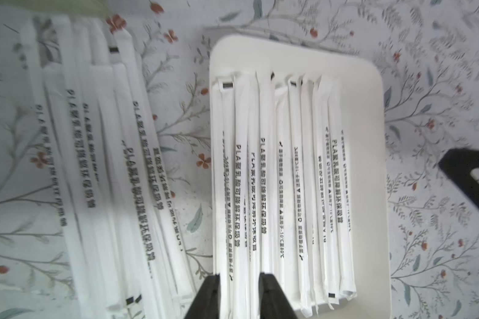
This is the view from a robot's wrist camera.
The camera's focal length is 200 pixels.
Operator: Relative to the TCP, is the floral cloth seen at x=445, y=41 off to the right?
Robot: yes
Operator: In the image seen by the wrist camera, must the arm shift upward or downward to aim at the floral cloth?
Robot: up
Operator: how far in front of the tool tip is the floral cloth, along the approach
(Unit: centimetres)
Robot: around 28.9 cm
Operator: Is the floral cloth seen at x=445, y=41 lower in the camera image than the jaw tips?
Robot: no
